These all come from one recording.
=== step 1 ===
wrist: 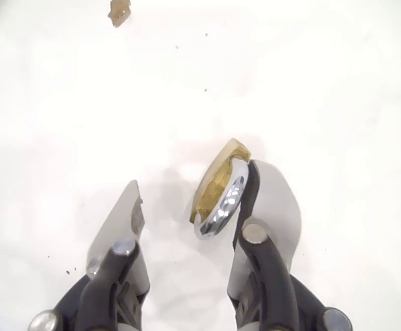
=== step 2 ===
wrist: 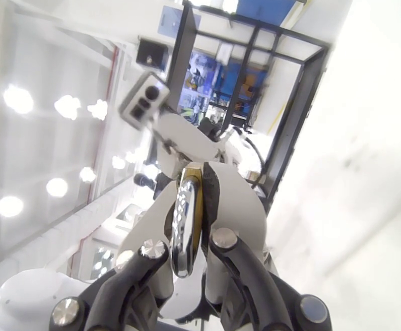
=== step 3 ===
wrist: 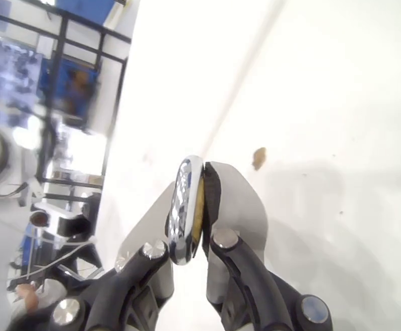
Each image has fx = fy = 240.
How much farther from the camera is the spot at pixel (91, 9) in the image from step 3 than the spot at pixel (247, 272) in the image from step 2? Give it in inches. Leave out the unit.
121.3
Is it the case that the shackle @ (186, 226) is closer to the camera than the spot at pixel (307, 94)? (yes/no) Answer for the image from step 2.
Yes.
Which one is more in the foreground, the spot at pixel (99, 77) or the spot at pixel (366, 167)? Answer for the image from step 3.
spot at pixel (366, 167)
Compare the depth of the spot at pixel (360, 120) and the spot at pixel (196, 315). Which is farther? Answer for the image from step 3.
spot at pixel (196, 315)
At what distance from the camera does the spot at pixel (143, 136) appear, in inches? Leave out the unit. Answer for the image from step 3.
13.5
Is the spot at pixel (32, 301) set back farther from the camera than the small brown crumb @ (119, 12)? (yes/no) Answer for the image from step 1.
Yes.
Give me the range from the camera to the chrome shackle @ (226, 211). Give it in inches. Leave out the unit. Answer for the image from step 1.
3.2
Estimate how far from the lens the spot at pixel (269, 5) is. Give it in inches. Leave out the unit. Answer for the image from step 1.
5.0
